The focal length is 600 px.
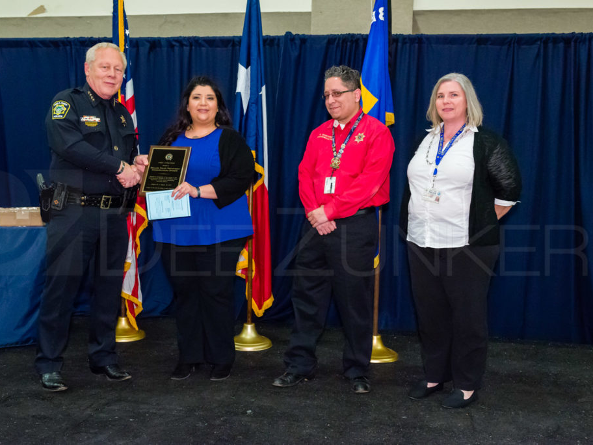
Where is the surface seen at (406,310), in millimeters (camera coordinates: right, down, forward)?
(811, 649, 4403)

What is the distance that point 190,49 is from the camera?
4.53m

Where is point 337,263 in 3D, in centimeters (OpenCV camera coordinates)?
(20, 20, 292)

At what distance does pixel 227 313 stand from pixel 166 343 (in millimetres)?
1000

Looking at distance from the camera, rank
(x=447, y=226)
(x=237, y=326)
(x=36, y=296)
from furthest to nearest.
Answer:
(x=237, y=326) > (x=36, y=296) > (x=447, y=226)

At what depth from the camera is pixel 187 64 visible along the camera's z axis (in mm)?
4537

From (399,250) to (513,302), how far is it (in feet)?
2.89

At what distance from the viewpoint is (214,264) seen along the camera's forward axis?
297 cm

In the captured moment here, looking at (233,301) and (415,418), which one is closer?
(415,418)

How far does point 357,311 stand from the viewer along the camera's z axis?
298cm

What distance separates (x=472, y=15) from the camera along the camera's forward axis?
4524mm

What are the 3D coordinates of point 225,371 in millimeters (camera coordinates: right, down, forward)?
(-373, 785, 3137)

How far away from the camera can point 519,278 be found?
4.28 metres

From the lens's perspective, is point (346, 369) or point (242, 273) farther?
point (242, 273)

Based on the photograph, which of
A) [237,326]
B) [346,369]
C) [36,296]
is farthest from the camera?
[237,326]

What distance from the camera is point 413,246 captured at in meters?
2.77

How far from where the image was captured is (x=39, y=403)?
2733 millimetres

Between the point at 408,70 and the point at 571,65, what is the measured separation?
3.55ft

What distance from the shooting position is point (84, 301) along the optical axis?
465 cm

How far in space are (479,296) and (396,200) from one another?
69.2 inches

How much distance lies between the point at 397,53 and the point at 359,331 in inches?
85.9

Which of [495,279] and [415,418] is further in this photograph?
[495,279]

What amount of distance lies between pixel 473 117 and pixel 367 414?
4.62ft
